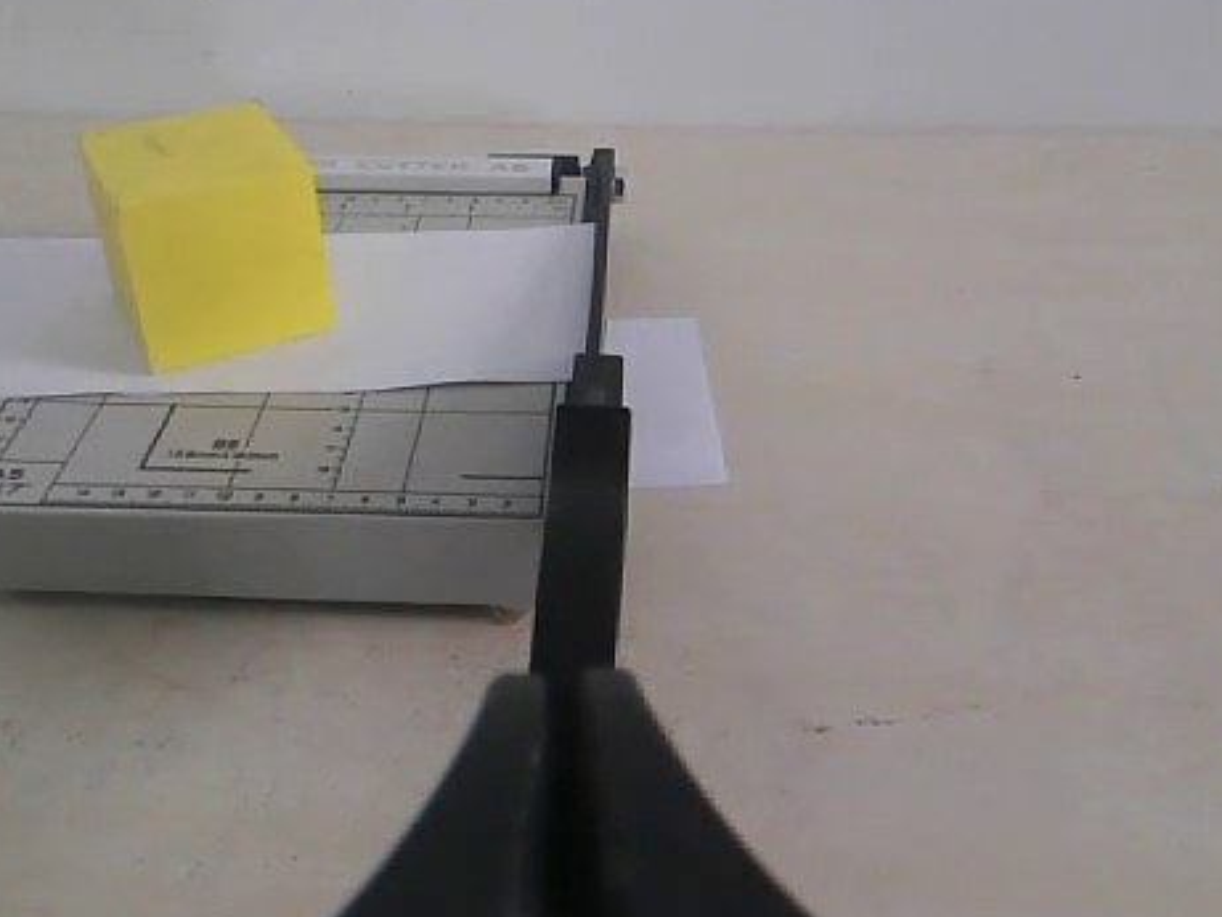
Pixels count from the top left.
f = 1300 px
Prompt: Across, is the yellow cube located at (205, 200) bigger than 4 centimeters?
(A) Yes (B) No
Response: A

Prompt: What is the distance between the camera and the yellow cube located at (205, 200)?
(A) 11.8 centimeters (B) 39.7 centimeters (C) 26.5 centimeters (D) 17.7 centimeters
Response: B

